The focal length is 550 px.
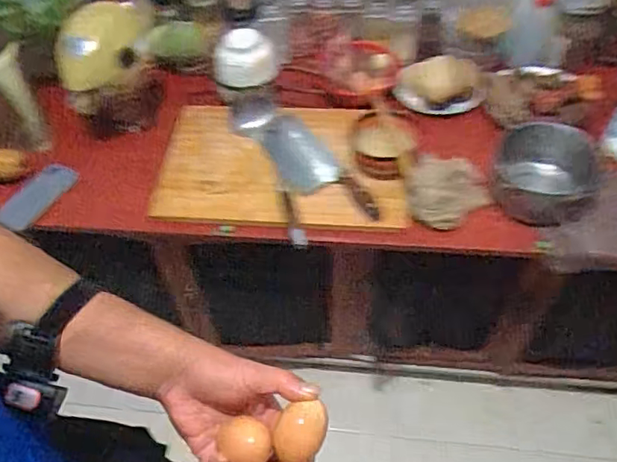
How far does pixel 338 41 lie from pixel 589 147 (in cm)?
54.0

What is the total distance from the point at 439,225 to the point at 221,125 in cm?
48.1

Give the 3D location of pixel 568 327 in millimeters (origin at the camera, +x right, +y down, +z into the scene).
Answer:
(619, 230, 1329)

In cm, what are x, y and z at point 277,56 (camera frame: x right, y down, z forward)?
(-7.2, -39.8, 124.2)

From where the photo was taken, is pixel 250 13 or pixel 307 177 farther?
pixel 250 13

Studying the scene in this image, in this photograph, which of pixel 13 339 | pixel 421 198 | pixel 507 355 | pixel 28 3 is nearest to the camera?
pixel 13 339

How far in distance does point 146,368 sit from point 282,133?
2.331ft

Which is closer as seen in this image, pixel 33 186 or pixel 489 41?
pixel 33 186

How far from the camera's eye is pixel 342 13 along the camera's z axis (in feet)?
4.014

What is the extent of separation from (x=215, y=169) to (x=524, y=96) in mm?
649

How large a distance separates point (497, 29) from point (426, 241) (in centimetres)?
60.5

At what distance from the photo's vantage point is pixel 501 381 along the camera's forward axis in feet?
5.121

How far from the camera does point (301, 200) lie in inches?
38.45

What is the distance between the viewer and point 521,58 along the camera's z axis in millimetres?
1249

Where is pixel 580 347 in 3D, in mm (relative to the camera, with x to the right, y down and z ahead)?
(656, 281, 1348)

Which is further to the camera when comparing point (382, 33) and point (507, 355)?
point (507, 355)

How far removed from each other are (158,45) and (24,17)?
266mm

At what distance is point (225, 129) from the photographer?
110.8cm

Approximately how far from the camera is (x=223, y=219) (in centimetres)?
96.5

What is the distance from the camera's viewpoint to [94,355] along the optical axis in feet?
1.525

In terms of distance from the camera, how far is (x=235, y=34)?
1153mm

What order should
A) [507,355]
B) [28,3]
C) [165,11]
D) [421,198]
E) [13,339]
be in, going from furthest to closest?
[507,355] > [165,11] > [28,3] > [421,198] > [13,339]

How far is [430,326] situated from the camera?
142.5cm
